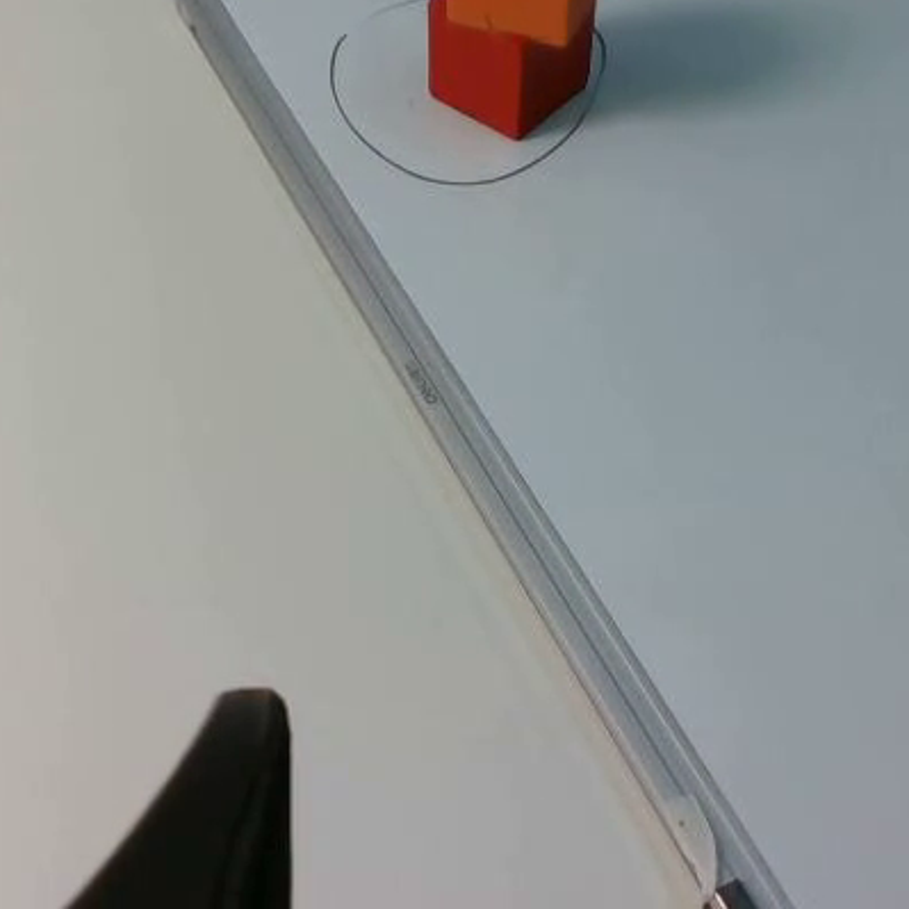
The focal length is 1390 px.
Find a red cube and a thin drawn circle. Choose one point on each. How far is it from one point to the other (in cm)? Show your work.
Red cube: at (502, 78), depth ≈ 56.9 cm
Thin drawn circle: at (600, 60), depth ≈ 62.3 cm
Gap across the image ≈ 5.3 cm
Depth gap = 62.3 - 56.9 = 5.4 cm
Total distance = √(gap across the image² + depth gap²) = √(5.3² + 5.4²) = 7.6 cm
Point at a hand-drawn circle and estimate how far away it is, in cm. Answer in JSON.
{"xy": [422, 135], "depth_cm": 59.5}
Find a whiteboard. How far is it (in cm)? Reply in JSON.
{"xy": [762, 326], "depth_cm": 51.4}
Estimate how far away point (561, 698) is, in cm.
42.3
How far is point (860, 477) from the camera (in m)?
0.467
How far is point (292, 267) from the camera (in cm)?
55.2
